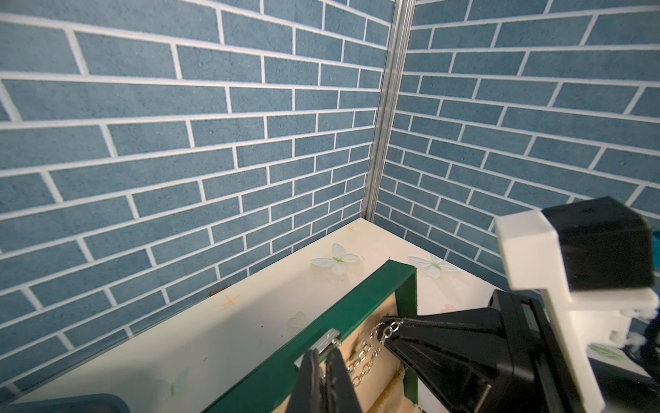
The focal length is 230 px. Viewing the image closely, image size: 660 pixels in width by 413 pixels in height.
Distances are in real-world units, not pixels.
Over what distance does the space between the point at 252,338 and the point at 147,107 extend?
0.334 metres

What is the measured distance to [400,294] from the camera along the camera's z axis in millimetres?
176

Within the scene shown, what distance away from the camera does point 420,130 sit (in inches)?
22.52

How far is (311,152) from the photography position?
19.59 inches

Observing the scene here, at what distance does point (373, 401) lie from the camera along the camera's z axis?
8.80 inches

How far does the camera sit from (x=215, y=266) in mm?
435

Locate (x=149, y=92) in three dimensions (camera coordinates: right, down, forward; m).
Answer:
(-0.204, -0.143, 0.273)

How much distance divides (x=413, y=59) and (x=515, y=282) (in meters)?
0.581

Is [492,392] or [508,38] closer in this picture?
[492,392]

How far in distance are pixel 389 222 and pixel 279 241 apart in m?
0.364

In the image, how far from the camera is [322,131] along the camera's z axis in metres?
0.496

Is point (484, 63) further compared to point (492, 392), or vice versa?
point (484, 63)

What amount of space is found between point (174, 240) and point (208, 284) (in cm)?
11.6

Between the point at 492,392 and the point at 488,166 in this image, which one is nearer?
the point at 492,392

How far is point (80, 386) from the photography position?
0.304 metres

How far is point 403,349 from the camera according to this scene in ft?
0.550

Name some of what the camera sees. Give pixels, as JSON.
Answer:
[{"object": "chain", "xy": [364, 351]}]

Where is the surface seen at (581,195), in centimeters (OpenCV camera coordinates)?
(46.1, -4.4, 41.0)
